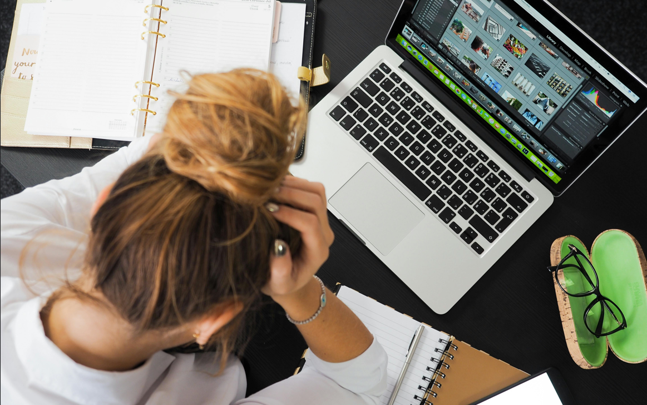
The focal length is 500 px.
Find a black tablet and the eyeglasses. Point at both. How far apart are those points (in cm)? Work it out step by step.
Black tablet: at (534, 391), depth ≈ 60.9 cm
Eyeglasses: at (587, 286), depth ≈ 64.7 cm
Difference in the image plane ≈ 14.7 cm
Depth difference = 64.7 - 60.9 = 3.8 cm
Total distance = √(difference in the image plane² + depth difference²) = √(14.7² + 3.8²) = 15.2 cm
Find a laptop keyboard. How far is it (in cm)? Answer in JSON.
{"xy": [431, 157], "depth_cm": 67.4}
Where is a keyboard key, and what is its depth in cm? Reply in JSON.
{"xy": [401, 173], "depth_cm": 67.1}
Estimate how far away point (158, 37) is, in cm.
66.6
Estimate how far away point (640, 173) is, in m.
0.688
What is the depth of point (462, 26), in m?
0.589
